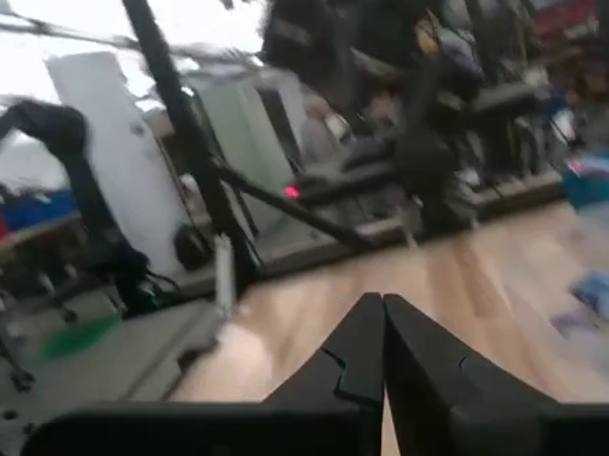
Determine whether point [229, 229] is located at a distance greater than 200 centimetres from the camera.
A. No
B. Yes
A
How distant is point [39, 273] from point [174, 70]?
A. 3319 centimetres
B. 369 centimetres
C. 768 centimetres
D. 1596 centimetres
B
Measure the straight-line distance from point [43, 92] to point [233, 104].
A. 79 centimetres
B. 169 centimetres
B
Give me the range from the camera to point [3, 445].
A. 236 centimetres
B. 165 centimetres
A
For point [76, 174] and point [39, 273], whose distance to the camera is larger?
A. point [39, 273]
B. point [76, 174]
A
